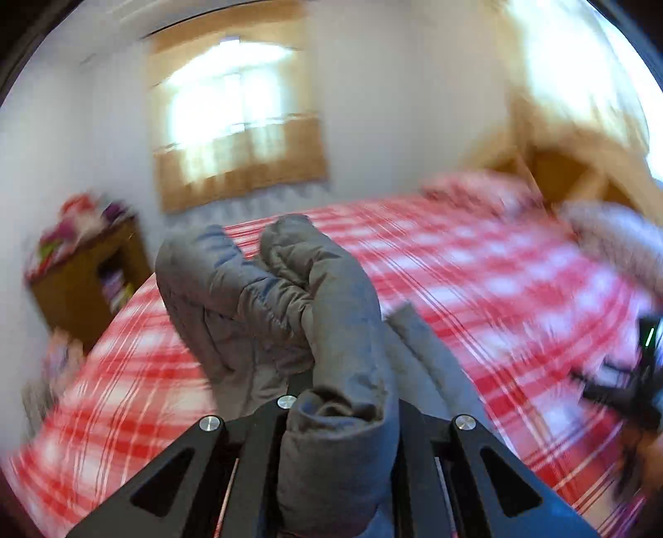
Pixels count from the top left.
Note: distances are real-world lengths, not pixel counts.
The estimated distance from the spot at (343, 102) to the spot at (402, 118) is 59 centimeters.
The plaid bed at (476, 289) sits 48 centimeters from the camera.
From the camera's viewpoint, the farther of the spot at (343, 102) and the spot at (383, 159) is the spot at (383, 159).
